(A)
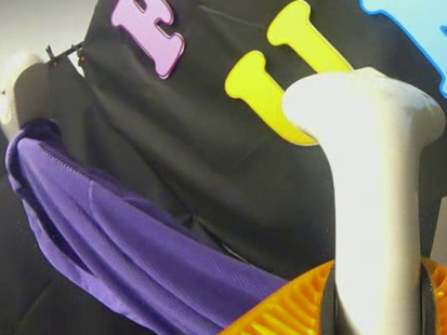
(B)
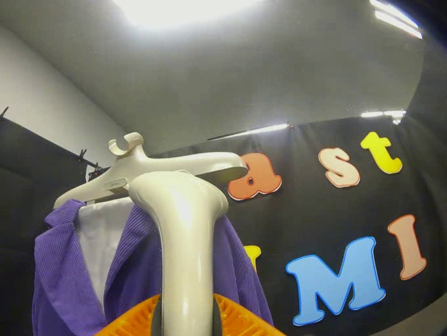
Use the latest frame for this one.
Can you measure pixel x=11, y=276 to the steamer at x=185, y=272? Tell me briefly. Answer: About 32.7 in.
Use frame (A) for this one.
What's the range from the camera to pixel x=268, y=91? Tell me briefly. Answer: 30.5 in.
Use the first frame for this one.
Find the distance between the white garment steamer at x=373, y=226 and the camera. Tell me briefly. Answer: About 4.6 in from the camera.
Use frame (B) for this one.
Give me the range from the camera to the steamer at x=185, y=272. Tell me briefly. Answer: Close to 4.3 in.
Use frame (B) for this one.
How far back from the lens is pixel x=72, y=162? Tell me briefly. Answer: 40.4 in or so.
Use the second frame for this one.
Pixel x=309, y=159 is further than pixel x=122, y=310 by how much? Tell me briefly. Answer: Roughly 30.0 in farther from the camera.
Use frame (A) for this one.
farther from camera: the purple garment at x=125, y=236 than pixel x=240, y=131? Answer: no
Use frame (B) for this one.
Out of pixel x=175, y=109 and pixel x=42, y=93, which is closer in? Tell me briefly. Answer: Pixel x=42, y=93, by the look of it.
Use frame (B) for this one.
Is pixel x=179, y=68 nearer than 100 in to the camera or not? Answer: yes
